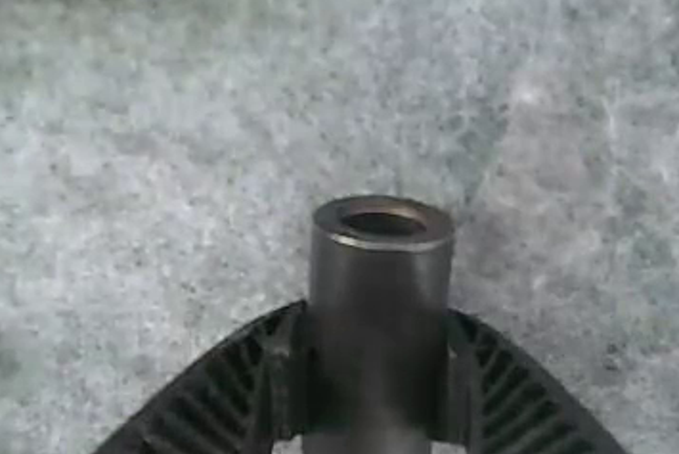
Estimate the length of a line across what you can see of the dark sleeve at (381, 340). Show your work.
Actual size ≈ 1.9 cm
Edge pixels: (305, 339), (448, 342)
Size in pixels = √((448 - 305)² + (342 - 339)²) = 143 px
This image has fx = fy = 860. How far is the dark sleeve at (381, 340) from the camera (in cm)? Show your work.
Depth = focal length · actual size / size in pixels = 860 · 1.9 / 143 = 11.4 cm
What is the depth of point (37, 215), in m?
0.129
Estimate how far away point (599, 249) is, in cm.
12.9
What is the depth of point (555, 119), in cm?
12.7
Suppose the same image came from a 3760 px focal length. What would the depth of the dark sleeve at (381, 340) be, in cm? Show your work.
Depth = focal length · actual size / size in pixels = 3760 · 1.9 / 143 = 50.0 cm
